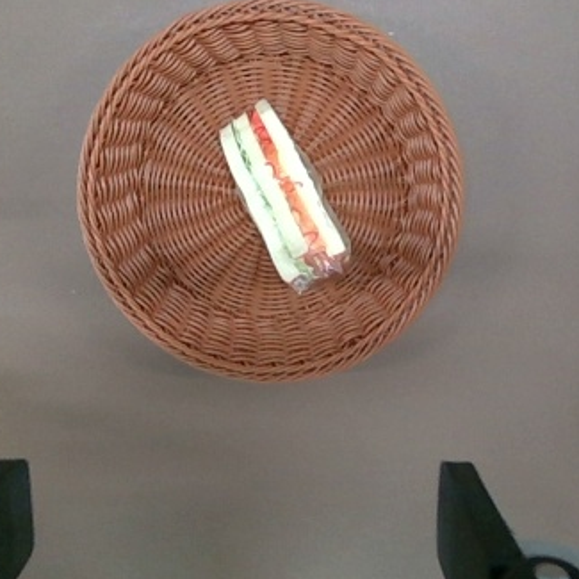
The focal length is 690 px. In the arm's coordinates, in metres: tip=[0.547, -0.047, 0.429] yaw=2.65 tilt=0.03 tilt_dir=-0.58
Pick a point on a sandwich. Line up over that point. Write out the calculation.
Sandwich: at (282, 193)
Spot straight below the gripper: (283, 253)
Error right in the image ~ -0.002 m
Error up in the image ~ 0.039 m
Image right, in the arm's axes = (cos(yaw), sin(yaw)) = (cos(2.65), sin(2.65)) = (-0.882, 0.472)
Image up, in the arm's axes = (-sin(yaw), cos(yaw)) = (-0.472, -0.882)
Move = error right * image right + error up * image up = -0.002 * (-0.882, 0.472) + 0.039 * (-0.472, -0.882) = (-0.017, -0.035) m
Target = tip + move = (0.547, -0.047) + (-0.017, -0.035) = (0.530, -0.082) m
Length of the move = sqrt((-0.017)**2 + (-0.035)**2) = 0.039 m
Lined up to begin with (within 0.02 m)? 0.039 >= 0.02, so no
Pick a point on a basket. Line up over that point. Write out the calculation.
Basket: at (127, 203)
Spot straight below the gripper: (283, 253)
Error right in the image ~ -0.130 m
Error up in the image ~ 0.026 m
Image right, in the arm's axes = (cos(yaw), sin(yaw)) = (cos(2.65), sin(2.65)) = (-0.882, 0.472)
Image up, in the arm's axes = (-sin(yaw), cos(yaw)) = (-0.472, -0.882)
Move = error right * image right + error up * image up = -0.130 * (-0.882, 0.472) + 0.026 * (-0.472, -0.882) = (0.102, -0.084) m
Target = tip + move = (0.547, -0.047) + (0.102, -0.084) = (0.649, -0.131) m
Length of the move = sqrt(0.102**2 + (-0.084)**2) = 0.132 m
Lined up to begin with (within 0.02 m)? 0.132 >= 0.02, so no
